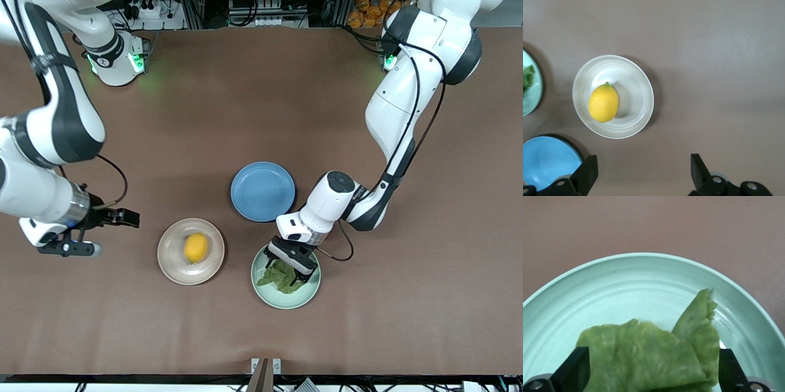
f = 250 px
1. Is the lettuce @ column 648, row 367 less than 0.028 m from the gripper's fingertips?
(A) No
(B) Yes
B
